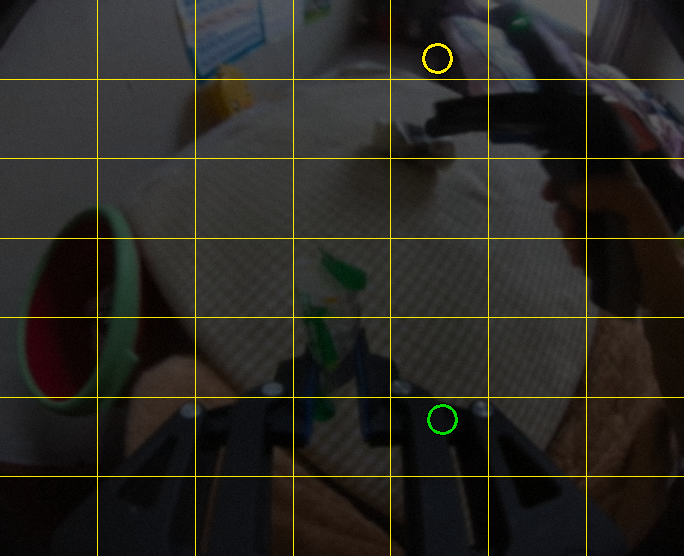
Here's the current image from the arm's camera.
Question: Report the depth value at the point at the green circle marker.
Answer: Approx. 6.5 cm.

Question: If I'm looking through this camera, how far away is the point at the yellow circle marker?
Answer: Approx. 156.8 cm.

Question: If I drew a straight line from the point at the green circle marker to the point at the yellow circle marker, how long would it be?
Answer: Approx. 250.9 cm.

